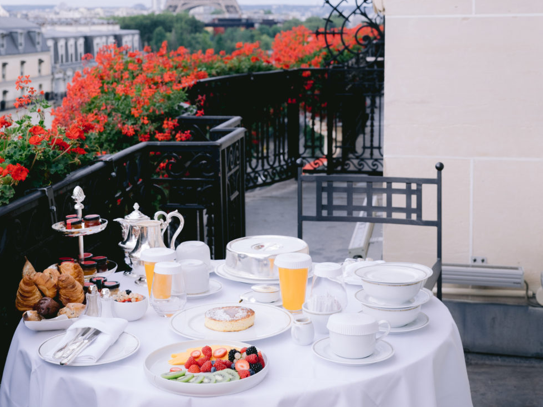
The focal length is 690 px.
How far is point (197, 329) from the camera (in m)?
1.974
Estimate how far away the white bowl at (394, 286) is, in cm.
201.4
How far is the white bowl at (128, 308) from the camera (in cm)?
206.1
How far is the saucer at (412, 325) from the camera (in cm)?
197.8
